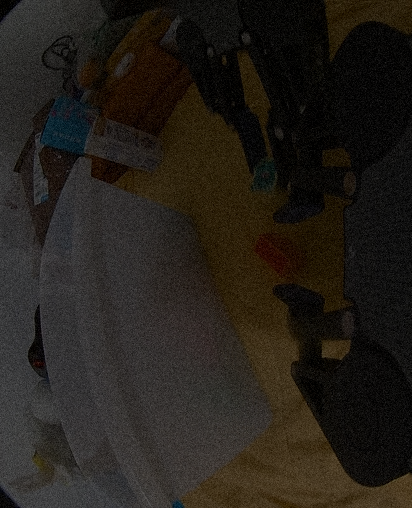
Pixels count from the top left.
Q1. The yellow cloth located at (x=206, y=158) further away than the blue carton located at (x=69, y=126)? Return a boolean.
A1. false

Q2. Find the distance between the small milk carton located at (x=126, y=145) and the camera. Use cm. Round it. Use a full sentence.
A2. The small milk carton located at (x=126, y=145) sits 28 centimetres from the camera.

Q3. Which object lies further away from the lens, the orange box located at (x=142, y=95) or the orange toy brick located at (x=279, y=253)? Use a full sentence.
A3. Ranking the orange box located at (x=142, y=95) and the orange toy brick located at (x=279, y=253) by depth, the farther comes out as the orange box.

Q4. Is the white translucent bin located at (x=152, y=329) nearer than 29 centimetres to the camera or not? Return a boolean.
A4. true

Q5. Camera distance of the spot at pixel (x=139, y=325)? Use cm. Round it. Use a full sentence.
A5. The range from the camera to the spot at pixel (x=139, y=325) is 13 centimetres.

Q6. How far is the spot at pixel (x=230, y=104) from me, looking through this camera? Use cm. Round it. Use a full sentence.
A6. From the viewpoint of this photo, the spot at pixel (x=230, y=104) is 14 centimetres away.

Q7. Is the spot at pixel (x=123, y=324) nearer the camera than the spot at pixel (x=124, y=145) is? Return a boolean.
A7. true

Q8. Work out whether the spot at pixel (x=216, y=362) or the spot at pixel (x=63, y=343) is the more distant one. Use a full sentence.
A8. When the spot at pixel (x=216, y=362) and the spot at pixel (x=63, y=343) are compared by camera distance, the farther is the spot at pixel (x=63, y=343).

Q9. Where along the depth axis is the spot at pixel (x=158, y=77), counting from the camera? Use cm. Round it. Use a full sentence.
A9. The scene depth at the spot at pixel (x=158, y=77) is 27 centimetres.

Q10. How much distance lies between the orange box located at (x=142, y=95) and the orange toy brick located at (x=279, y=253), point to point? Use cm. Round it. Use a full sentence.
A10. Measured in 3D, the distance from the orange box located at (x=142, y=95) to the orange toy brick located at (x=279, y=253) is 31 centimetres.

